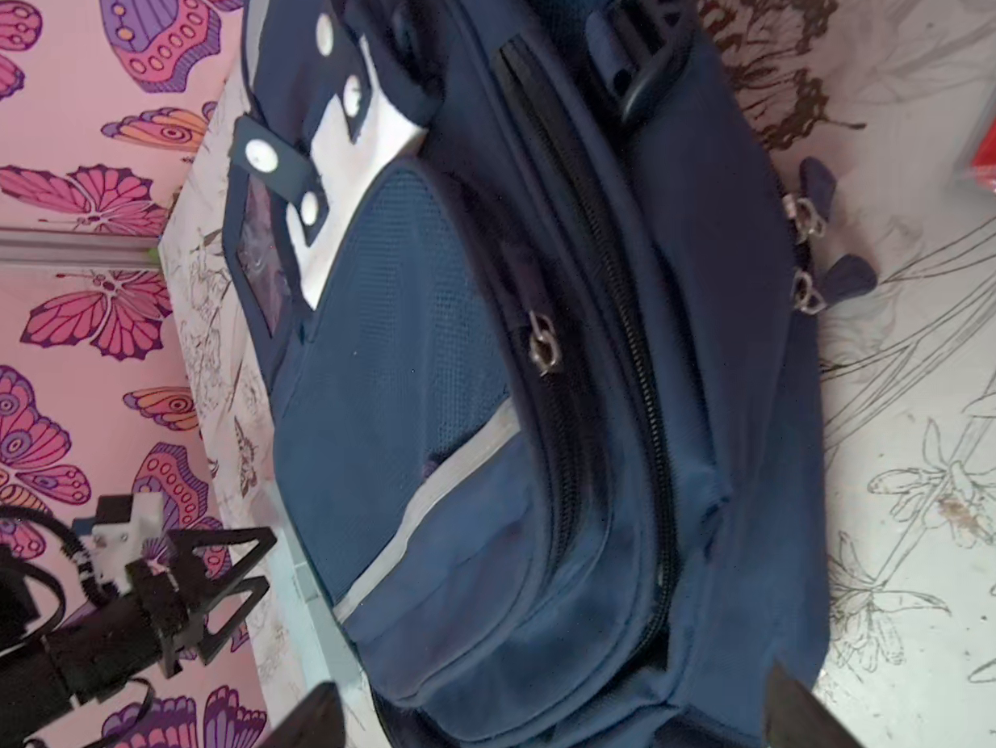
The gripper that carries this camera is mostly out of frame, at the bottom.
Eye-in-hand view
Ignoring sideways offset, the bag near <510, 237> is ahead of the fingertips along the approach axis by 4.1 inches.
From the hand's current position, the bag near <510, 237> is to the left.
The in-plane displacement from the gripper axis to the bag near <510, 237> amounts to 0.4 inches left and 2.2 inches up.
